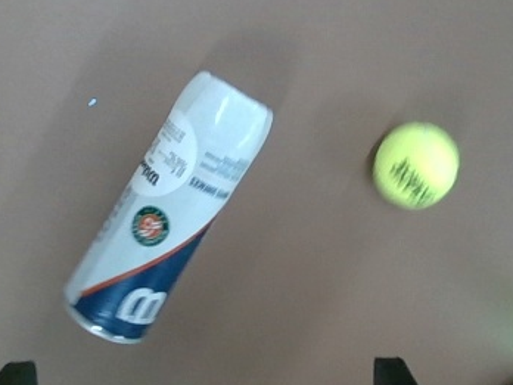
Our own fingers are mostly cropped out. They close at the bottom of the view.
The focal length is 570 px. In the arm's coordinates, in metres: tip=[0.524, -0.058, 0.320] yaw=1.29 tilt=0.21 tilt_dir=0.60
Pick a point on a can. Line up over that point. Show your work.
Can: at (205, 146)
Where the gripper would land: (166, 155)
Offset right in the picture ≈ 0.028 m
Offset up in the picture ≈ 0.007 m
Picture right, in the arm's axes = (cos(yaw), sin(yaw)) = (cos(1.29), sin(1.29)) = (0.277, 0.961)
Picture up, in the arm's axes = (-sin(yaw), cos(yaw)) = (-0.961, 0.277)
Move = offset right * picture right + offset up * picture up = 0.028 * (0.277, 0.961) + 0.007 * (-0.961, 0.277) = (0.001, 0.029) m
Goal = tip + move = (0.524, -0.058) + (0.001, 0.029) = (0.525, -0.029) m
Distance to move = sqrt(0.001^2 + 0.029^2) = 0.029 m
Already lined up (within 0.02 m)? 0.029 >= 0.02, so no
